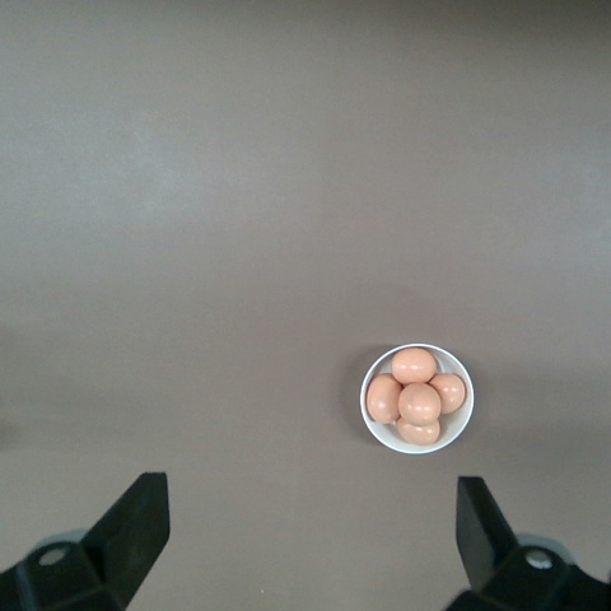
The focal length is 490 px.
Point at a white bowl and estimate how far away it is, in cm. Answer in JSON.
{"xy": [452, 423], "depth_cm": 52.6}
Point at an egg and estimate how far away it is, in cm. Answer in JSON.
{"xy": [449, 387], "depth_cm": 51.2}
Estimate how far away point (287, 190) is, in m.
0.54
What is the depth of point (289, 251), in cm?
54.5
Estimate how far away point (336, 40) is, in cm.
51.9
